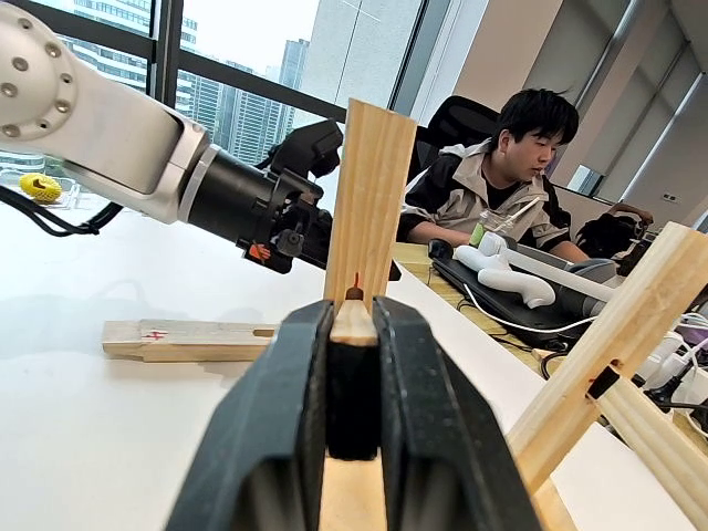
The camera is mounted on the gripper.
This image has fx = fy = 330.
Question: What's the camera's distance to the surface at (527, 340), in cm? Format: JSON
Answer: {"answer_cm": 54.8}

Question: What's the camera's distance to the surface at (300, 372), in cm? Format: JSON
Answer: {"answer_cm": 6.5}

Question: What's the camera's distance to the surface at (491, 180), in cm? Format: JSON
Answer: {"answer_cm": 113.4}

Question: What's the camera's distance to the surface at (133, 481), in cm? Format: JSON
Answer: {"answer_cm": 19.8}

Question: What's the camera's distance to the surface at (51, 283), in cm? Format: JSON
Answer: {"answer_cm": 31.8}

